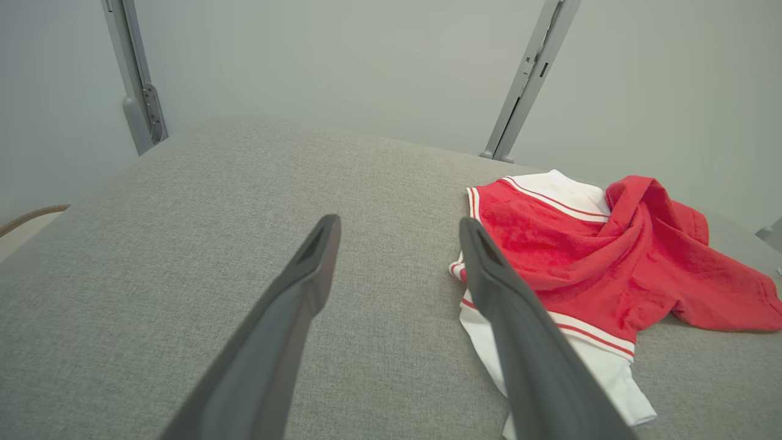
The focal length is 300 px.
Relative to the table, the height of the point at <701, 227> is 1.1 inches.
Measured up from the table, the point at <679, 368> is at 0.0 inches.
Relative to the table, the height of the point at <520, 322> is 6.7 inches.
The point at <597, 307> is 0.7 inches above the table.
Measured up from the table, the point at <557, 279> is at 1.5 inches.
